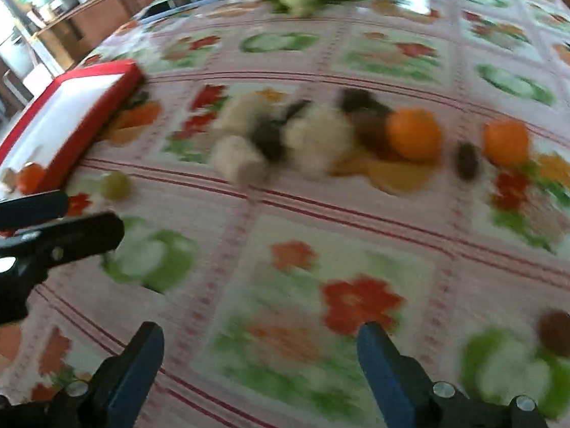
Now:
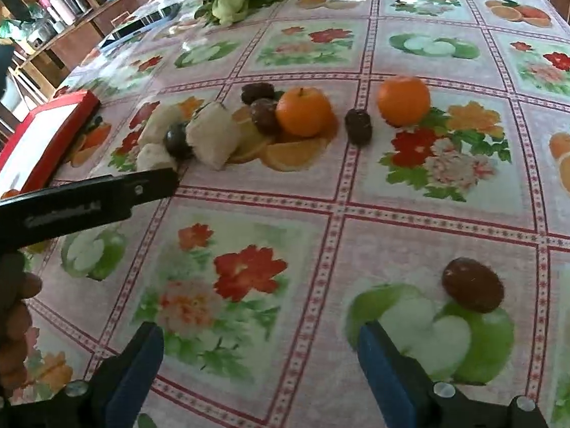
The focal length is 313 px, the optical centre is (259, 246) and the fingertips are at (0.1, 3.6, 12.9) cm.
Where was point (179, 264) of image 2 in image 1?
[273, 287]
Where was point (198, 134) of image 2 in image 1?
[305, 137]
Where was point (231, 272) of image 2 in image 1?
[340, 302]
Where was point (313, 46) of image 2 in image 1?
[401, 59]
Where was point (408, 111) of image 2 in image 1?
[512, 154]
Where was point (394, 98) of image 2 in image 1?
[502, 138]
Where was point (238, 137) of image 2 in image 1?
[344, 147]
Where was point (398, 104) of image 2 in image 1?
[505, 145]
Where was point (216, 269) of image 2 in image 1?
[322, 297]
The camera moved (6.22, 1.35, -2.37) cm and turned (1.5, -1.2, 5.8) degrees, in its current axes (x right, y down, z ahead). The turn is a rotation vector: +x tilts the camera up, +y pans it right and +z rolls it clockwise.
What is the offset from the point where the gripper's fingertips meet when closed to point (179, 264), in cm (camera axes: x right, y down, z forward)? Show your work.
In image 1: (273, 287)
Lens distortion: small
Corrected for the turn = (273, 287) rotated by (-1.5, 1.2, -5.8) degrees = (284, 293)
Disparity in x = 284 - 179 = 105 px
Pixels from centre = 284 - 259 = 25 px
Depth = (focal length * move right - pixels from centre * move ahead) / disparity = (313 * 6.22 - 25 * (-2.37)) / 105 = (1946.86 - (-59.25)) / 105 = 2006.11 / 105 = 19.1 cm
Right of the camera = (x - centre x) * depth / focal length = (179 - 259) * 19.1 / 313 = -4.9 cm
Down from the camera = (y - centre y) * depth / focal length = (264 - 246) * 19.1 / 313 = 1.1 cm
Offset = (right, down, depth) - fingertips = (-4.9, 1.1, 19.1) - (0.1, 3.6, 12.9) = (-5.0, -2.5, 6.2) cm
Is that point where the fingertips would close? no
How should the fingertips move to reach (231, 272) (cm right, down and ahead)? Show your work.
In image 1: (340, 302)
Lens distortion: small
Corrected for the turn = (340, 302) rotated by (-1.5, 1.2, -5.8) degrees = (353, 302)
Disparity in x = 353 - 231 = 122 px
Pixels from centre = 353 - 259 = 94 px
Depth = (focal length * move right - pixels from centre * move ahead) / disparity = (313 * 6.22 - 94 * (-2.37)) / 122 = (1946.86 - (-222.78)) / 122 = 2169.64 / 122 = 17.8 cm
Right of the camera = (x - centre x) * depth / focal length = (231 - 259) * 17.8 / 313 = -1.6 cm
Down from the camera = (y - centre y) * depth / focal length = (272 - 246) * 17.8 / 313 = 1.5 cm
Offset = (right, down, depth) - fingertips = (-1.6, 1.5, 17.8) - (0.1, 3.6, 12.9) = (-1.7, -2.1, 4.9) cm
Is that point where the fingertips would close? no
